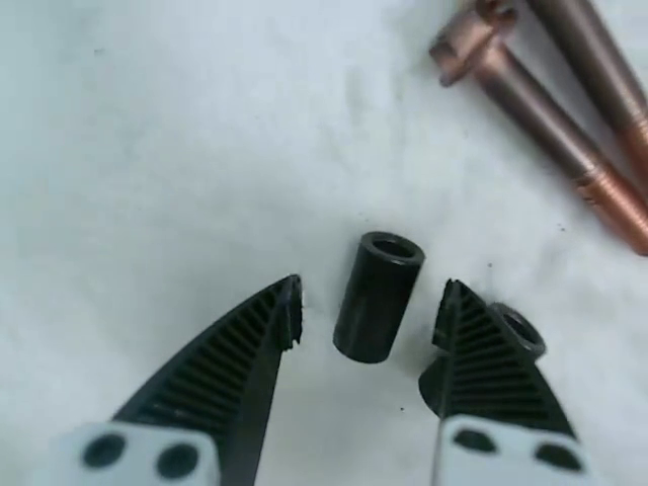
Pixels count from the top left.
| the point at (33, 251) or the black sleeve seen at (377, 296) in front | The black sleeve seen at (377, 296) |
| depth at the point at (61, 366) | 7.9 inches |
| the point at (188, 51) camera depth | 5.7 inches |
